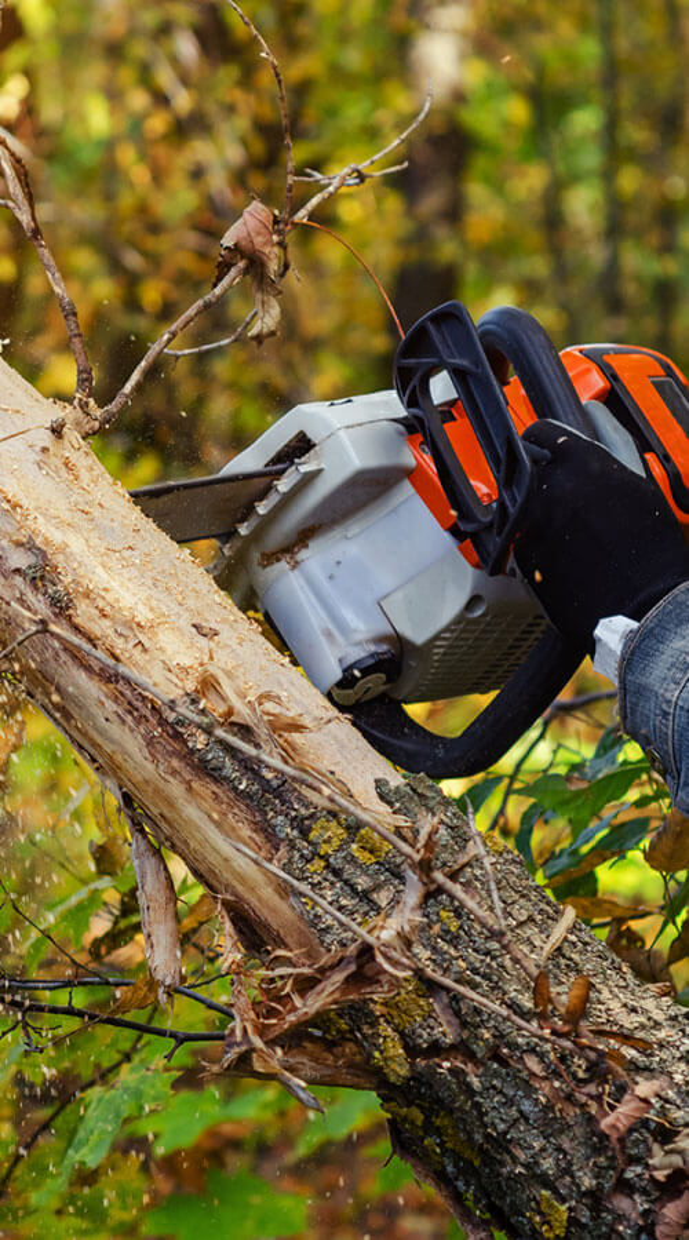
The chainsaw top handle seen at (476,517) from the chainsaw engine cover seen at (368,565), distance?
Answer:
Straight line: 7.5 cm.
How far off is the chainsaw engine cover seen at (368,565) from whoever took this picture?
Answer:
The chainsaw engine cover seen at (368,565) sits about 85.5 cm away.
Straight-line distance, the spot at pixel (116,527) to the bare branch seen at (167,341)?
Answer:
My estimate is 12.1 cm.
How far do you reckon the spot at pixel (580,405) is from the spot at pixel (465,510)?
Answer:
Close to 8.1 cm.
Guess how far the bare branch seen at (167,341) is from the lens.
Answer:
It's 84.1 cm away.
